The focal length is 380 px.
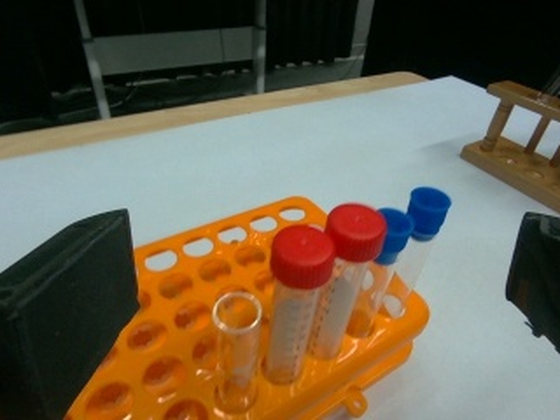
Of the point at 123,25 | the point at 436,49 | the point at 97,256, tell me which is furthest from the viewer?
the point at 123,25

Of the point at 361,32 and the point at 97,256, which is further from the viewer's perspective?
the point at 361,32

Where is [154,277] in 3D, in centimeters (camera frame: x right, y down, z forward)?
(-6.7, 3.6, 20.4)

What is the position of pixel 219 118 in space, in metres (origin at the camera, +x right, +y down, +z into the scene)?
(-0.081, -0.124, 0.516)

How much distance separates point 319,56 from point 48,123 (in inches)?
66.46

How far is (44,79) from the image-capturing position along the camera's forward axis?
143.4 cm

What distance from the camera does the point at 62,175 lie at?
35.6cm

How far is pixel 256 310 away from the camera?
122mm

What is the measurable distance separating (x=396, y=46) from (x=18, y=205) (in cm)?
143.6

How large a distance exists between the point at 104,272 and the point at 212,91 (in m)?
2.18

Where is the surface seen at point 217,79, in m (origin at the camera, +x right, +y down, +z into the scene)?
(-0.368, -0.774, 2.260)

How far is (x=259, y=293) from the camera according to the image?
0.20 metres

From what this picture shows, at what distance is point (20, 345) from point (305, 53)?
2.65 metres

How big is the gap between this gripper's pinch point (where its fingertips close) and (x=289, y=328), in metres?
0.04

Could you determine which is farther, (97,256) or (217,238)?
(217,238)

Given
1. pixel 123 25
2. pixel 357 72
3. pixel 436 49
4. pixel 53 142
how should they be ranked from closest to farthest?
pixel 53 142, pixel 436 49, pixel 123 25, pixel 357 72

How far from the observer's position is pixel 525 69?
3.323 ft

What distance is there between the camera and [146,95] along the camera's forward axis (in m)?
2.02

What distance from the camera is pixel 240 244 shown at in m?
0.23

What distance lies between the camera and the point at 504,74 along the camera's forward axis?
1069 mm

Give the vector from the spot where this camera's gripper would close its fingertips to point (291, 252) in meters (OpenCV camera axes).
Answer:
(-0.008, 0.006, 0.005)

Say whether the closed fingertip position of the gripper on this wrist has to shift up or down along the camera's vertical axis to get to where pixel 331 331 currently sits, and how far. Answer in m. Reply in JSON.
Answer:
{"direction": "down", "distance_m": 0.043}

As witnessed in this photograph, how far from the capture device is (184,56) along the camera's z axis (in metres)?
1.73

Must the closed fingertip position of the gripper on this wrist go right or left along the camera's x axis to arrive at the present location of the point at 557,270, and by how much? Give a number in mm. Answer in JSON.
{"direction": "right", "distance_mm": 42}

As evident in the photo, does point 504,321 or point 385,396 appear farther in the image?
point 504,321

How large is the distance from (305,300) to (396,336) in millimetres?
83

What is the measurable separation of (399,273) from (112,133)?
0.40 meters
